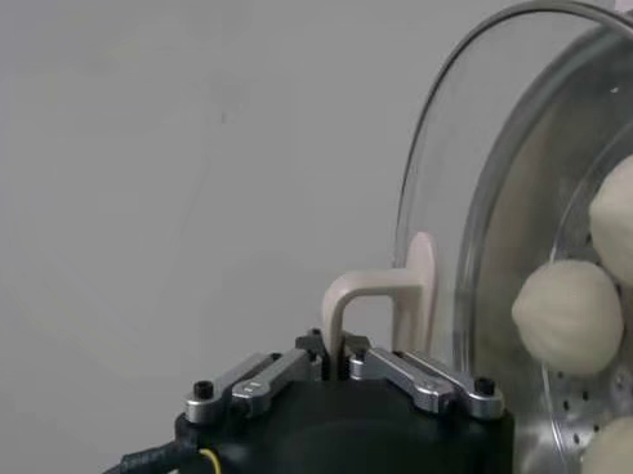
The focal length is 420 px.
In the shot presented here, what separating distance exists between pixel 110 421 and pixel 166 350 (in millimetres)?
122

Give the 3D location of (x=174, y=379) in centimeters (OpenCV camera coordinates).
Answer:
(-17.9, 17.9, 52.6)

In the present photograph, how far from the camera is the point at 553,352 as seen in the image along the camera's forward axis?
0.893ft

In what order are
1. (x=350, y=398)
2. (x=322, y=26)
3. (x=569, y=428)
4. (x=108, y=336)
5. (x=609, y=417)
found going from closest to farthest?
(x=350, y=398) → (x=609, y=417) → (x=569, y=428) → (x=322, y=26) → (x=108, y=336)

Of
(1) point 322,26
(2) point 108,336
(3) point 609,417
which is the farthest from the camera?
(2) point 108,336

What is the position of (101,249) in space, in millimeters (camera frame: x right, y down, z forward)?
(-265, 15, 513)

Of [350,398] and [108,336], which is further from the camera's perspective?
[108,336]

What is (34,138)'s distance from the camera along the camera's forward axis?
0.502 metres

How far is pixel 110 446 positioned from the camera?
53.4 centimetres

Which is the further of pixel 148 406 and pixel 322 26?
pixel 148 406

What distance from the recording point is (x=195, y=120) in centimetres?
49.9

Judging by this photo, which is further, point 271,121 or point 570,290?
point 271,121

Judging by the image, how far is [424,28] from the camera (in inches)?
19.30

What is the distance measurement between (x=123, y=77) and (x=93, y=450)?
0.469 metres

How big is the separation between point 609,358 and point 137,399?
50.6 centimetres

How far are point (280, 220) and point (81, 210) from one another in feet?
0.799

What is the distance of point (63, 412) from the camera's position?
53.0 cm

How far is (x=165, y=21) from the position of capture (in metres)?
0.490

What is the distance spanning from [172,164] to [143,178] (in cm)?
3.9

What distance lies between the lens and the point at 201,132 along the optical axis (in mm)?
501

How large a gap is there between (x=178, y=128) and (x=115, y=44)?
0.122 meters

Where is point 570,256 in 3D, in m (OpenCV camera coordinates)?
(0.189, 0.015, 0.316)

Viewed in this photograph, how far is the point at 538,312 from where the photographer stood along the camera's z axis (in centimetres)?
27.9
